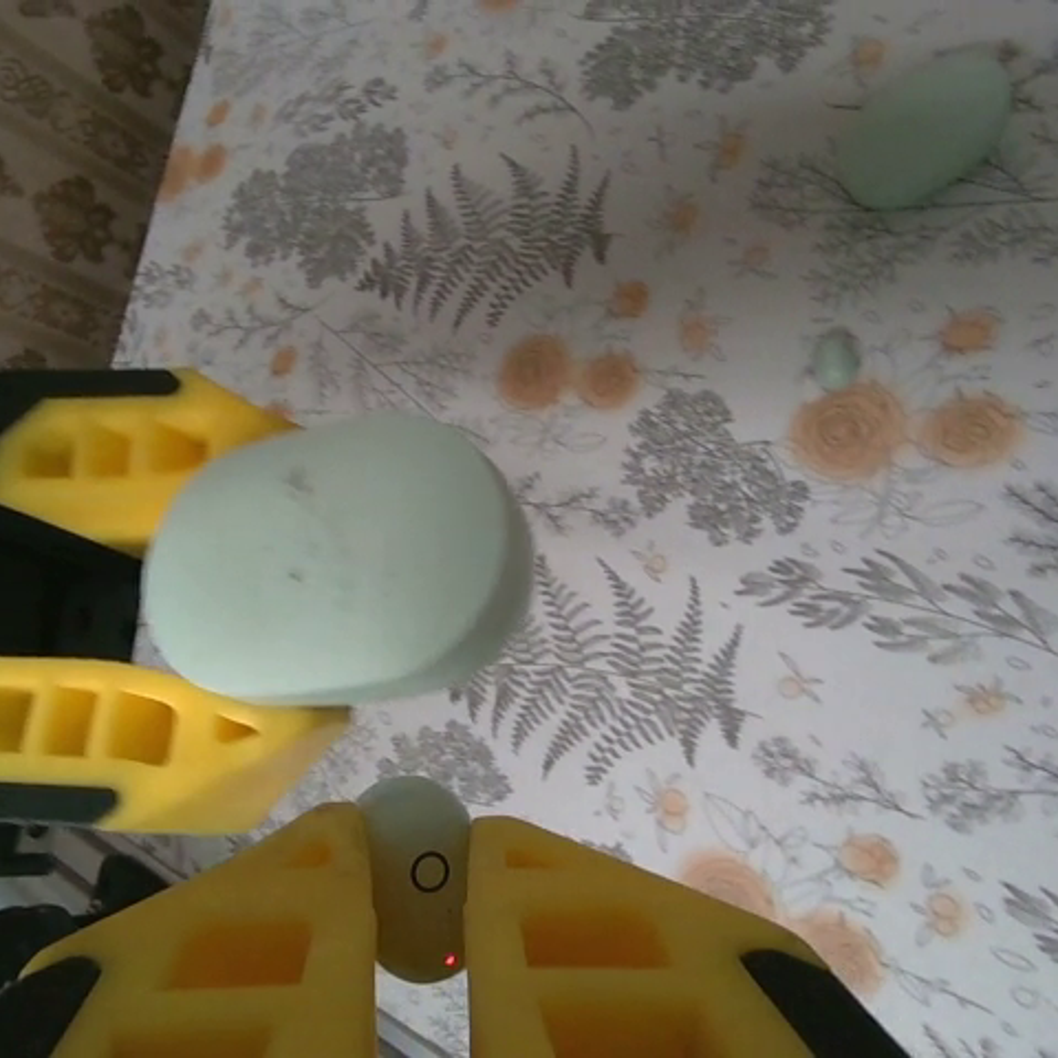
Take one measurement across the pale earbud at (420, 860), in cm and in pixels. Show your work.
Physical size ≈ 2.1 cm
Edge pixels: (409, 777), (436, 981)
Size in pixels = √((436 − 409)² + (981 − 777)²) = 206 px
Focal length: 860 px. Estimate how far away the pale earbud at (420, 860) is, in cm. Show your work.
Depth = focal length × physical size / size in pixels = 860 × 2.1 / 206 = 8.8 cm
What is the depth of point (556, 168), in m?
0.442
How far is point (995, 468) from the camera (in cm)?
30.9
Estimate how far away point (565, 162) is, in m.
0.440
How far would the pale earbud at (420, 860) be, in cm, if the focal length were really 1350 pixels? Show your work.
Depth = focal length × physical size / size in pixels = 1350 × 2.1 / 206 = 13.8 cm
